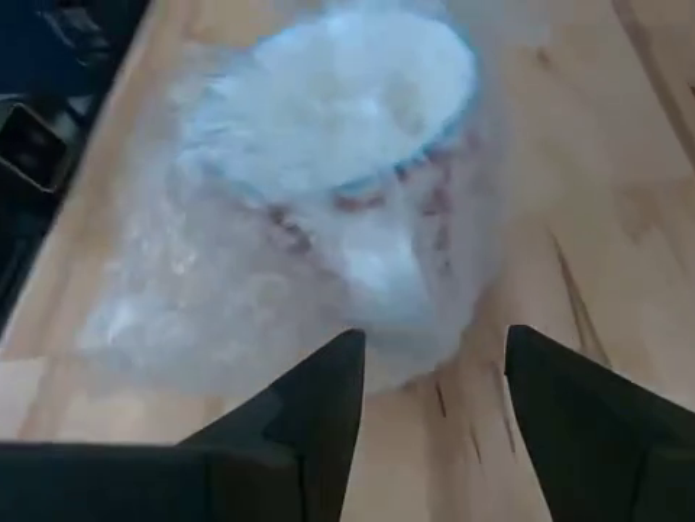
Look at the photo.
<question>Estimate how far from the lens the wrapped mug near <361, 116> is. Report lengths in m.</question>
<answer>About 0.137 meters.</answer>
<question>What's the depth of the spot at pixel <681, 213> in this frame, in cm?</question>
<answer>About 19.6 centimeters.</answer>
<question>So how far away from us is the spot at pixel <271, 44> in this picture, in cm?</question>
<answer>About 15.9 centimeters.</answer>
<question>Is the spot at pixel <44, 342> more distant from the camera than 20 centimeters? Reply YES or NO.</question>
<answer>YES.</answer>
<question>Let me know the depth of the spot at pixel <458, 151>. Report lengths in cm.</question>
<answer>About 12.4 centimeters.</answer>
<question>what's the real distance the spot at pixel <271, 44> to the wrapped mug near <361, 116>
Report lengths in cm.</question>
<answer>About 4.7 centimeters.</answer>
